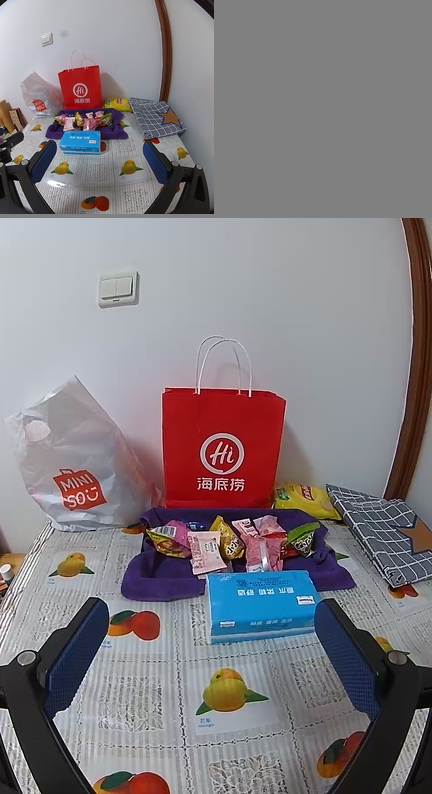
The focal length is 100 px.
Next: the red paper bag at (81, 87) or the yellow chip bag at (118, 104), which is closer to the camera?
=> red paper bag
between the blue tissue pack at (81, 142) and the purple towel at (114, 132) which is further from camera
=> purple towel
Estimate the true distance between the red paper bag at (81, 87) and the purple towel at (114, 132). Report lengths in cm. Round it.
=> 30
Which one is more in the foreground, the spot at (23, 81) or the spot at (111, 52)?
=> spot at (23, 81)
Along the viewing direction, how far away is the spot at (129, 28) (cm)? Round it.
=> 49
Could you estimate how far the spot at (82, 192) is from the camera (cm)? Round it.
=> 23
